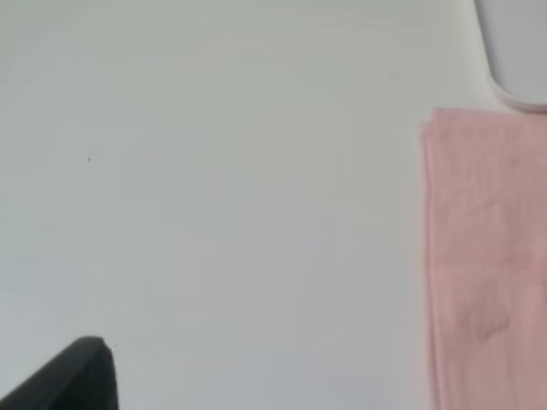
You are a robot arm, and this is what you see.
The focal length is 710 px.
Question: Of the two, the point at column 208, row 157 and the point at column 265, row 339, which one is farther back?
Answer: The point at column 208, row 157

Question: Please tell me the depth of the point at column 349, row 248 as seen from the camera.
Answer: 44.3 centimeters

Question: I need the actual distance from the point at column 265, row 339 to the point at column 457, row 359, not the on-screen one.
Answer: 10.8 centimeters

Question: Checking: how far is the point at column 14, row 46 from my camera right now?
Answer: 56.5 centimeters

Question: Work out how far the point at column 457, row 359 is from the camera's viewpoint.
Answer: 39.0 centimeters

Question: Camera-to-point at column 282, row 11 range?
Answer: 58.7 centimeters

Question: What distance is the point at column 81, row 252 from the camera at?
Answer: 44.7 centimeters

